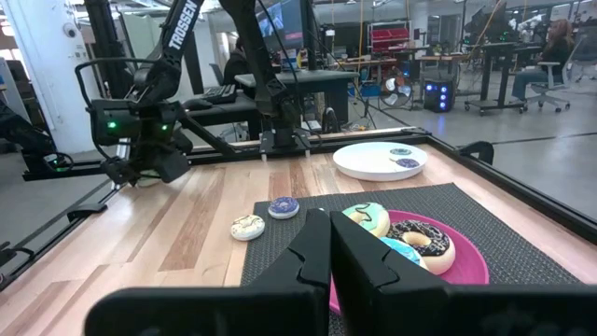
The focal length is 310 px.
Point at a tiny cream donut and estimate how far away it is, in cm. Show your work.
Pixel: (247, 228)
Edge pixels: (232, 232), (264, 223)
Span in pixels = √((264 - 232)² + (232 - 223)²) = 33 px
Real span ≈ 4.7 cm
Distance = focal length × real span / span in pixels = 310 × 4.7 / 33 = 44.2 cm
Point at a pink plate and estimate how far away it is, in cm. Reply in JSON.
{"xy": [467, 272], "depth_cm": 31.3}
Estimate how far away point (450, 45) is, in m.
3.64
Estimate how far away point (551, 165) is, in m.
2.39
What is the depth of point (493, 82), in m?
3.73
